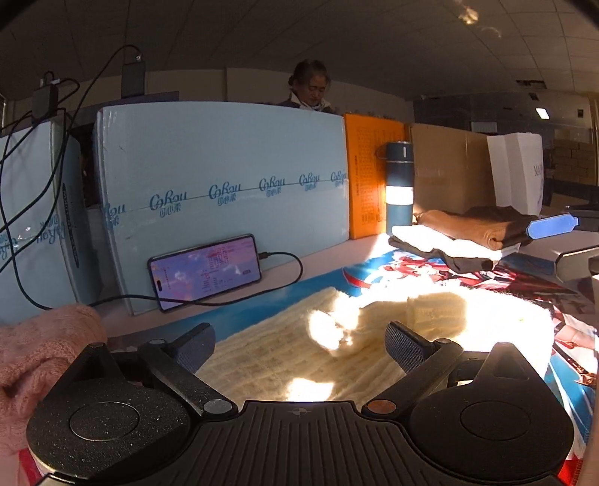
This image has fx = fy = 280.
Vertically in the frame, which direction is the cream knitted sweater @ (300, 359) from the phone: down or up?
down

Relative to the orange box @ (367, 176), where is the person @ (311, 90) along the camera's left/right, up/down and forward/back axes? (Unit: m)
left by 0.10 / up by 0.62 / forward by 0.58

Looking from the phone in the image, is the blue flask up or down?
up

